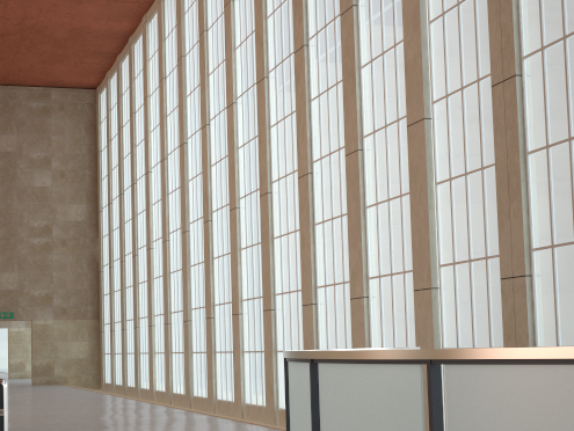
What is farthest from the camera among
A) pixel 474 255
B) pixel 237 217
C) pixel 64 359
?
pixel 64 359

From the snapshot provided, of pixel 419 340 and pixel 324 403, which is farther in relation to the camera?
pixel 419 340

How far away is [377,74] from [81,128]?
38566 mm

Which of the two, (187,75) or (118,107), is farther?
(118,107)

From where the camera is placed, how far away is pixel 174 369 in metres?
42.1

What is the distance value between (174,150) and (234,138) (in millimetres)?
8828

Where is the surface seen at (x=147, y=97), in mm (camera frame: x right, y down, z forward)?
(-6379, -5382, 46919)

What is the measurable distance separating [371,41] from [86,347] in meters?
38.3

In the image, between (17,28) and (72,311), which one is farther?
(72,311)

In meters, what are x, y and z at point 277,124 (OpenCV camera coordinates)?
(-0.29, -2.66, 30.44)

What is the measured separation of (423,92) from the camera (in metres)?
21.6

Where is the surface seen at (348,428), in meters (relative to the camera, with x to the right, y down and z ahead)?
(0.57, 1.98, 9.56)

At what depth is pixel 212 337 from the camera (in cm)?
3633

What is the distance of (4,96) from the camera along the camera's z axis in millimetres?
58379

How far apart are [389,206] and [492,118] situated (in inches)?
176

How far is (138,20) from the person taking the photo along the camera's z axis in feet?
159

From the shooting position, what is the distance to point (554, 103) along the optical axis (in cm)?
1758

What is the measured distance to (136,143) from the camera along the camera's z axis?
49806 millimetres

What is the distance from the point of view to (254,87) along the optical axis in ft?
107

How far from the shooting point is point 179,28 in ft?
136

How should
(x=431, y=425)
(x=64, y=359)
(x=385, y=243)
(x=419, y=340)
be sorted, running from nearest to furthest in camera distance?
(x=431, y=425)
(x=419, y=340)
(x=385, y=243)
(x=64, y=359)

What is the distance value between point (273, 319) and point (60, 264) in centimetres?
3085

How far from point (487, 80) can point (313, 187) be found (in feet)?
28.8
